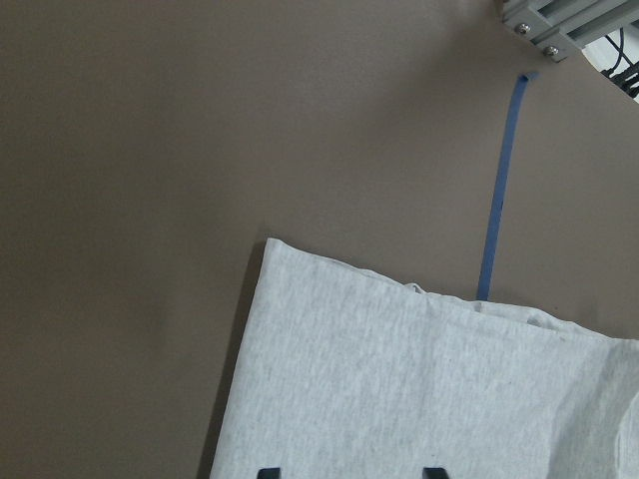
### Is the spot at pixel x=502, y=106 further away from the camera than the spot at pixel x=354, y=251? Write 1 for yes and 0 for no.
1

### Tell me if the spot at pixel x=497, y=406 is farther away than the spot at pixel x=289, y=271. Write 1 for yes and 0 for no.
1

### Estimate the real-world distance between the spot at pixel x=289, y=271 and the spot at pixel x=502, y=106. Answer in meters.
0.209 m

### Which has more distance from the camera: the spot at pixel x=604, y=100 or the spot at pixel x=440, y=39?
the spot at pixel x=604, y=100

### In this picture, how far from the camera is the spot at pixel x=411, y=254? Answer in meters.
0.283 m

